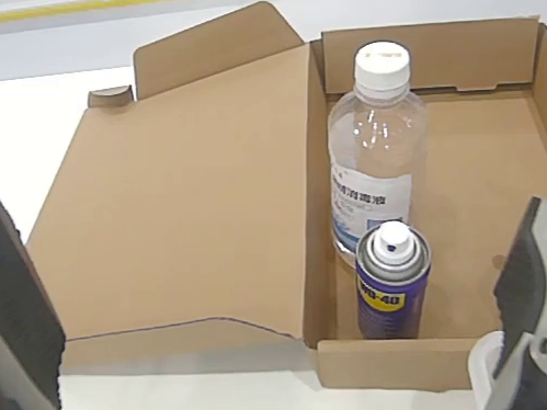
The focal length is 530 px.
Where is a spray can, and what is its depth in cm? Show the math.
Location: (394, 255)
Edges: (356, 279), (428, 279)
Apparent span = 428 − 356 = 72 px
Actual span ≈ 4.1 cm
Distance from the camera = focal length × actual span / apparent span = 530 × 4.1 / 72 = 30.2 cm
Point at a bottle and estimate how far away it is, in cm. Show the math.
Location: (379, 123)
Edges: (329, 152), (423, 152)
Apparent span = 423 − 329 = 94 px
Actual span ≈ 5.7 cm
Distance from the camera = focal length × actual span / apparent span = 530 × 5.7 / 94 = 32.1 cm
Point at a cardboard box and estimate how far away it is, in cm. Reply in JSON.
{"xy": [184, 231], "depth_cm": 41.3}
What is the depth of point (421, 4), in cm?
204.4
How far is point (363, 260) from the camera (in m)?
0.305
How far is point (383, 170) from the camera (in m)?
0.317
